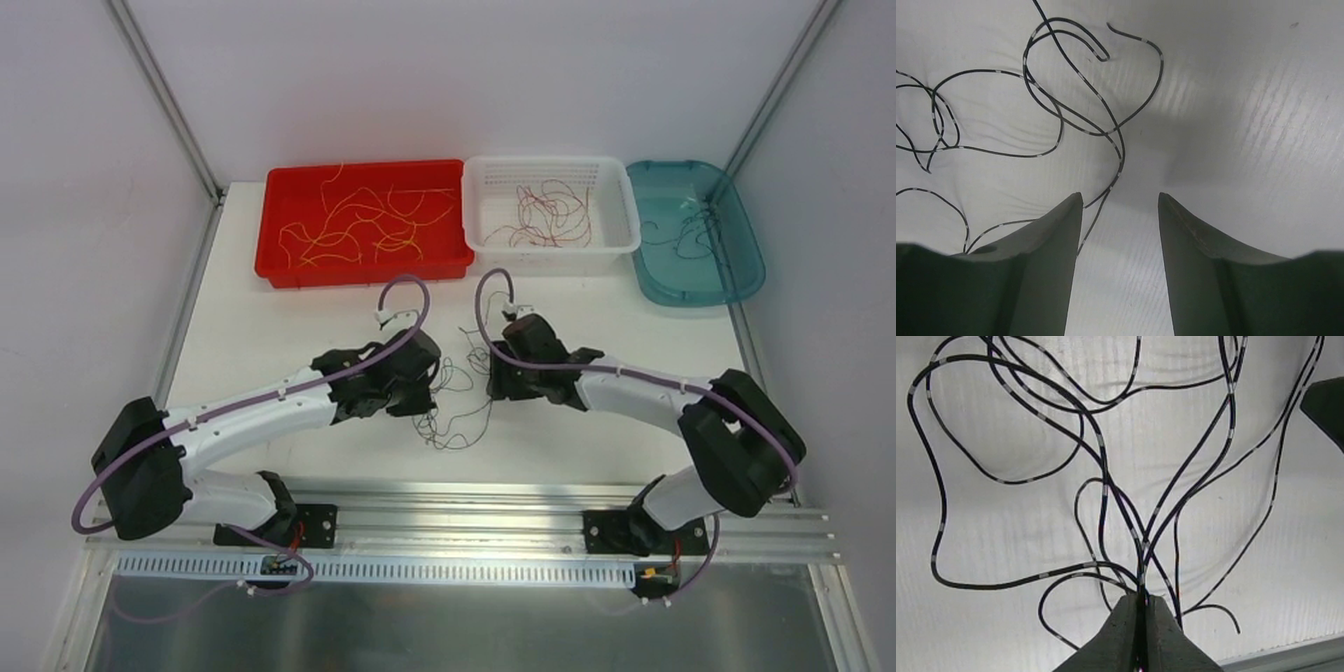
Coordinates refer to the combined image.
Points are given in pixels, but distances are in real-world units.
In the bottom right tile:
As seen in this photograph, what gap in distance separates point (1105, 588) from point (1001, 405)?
3.97 inches

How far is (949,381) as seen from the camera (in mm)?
197

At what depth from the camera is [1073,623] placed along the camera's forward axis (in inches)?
9.52

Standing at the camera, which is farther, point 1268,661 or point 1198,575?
point 1268,661

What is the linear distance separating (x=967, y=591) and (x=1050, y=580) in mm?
39

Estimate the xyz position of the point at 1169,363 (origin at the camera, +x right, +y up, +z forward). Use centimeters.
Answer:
(2.3, 6.3, 22.1)

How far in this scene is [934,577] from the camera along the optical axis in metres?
0.215

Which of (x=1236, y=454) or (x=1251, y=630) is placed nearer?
(x=1236, y=454)

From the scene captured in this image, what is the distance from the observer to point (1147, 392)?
22.1 centimetres

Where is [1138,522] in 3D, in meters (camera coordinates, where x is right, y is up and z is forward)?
(0.010, -0.009, 0.237)

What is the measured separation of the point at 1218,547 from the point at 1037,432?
11.2 cm

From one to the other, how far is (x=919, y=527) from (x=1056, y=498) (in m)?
0.060

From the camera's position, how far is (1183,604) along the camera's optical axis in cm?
25.8

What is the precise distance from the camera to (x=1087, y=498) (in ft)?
0.742

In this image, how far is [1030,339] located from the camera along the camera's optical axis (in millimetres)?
202

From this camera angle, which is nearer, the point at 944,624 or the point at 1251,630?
the point at 944,624

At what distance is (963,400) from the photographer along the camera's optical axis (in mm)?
201
